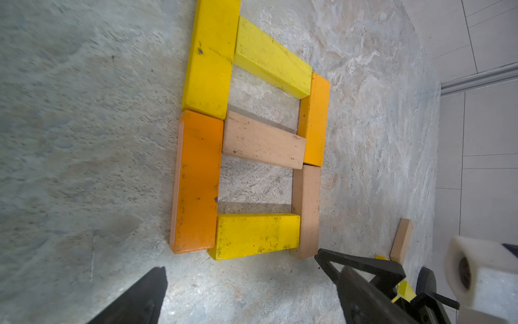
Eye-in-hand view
Would a 5 cm slot accommodate the yellow block at x=261, y=55 widthwise? Reply YES or NO. YES
Give your best guess for how wide the orange block at x=200, y=130 is. In centimeters, please. Round it. approx. 3 cm
Of the yellow block at x=261, y=55 and the orange block at x=200, y=130, which sits deeper in the scene? the yellow block
Distance of the yellow bar at x=214, y=30 from the lens? In centimeters, please. Round it. approx. 13 cm
